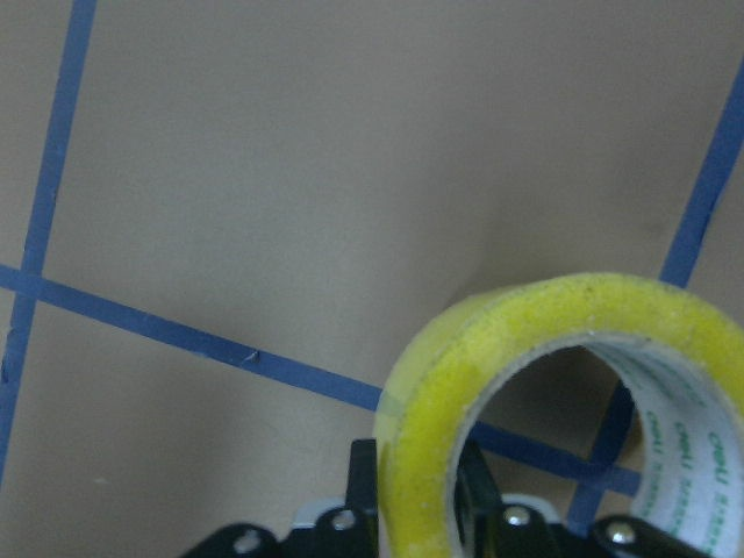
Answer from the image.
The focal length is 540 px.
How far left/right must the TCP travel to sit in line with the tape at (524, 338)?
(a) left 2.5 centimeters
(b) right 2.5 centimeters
b
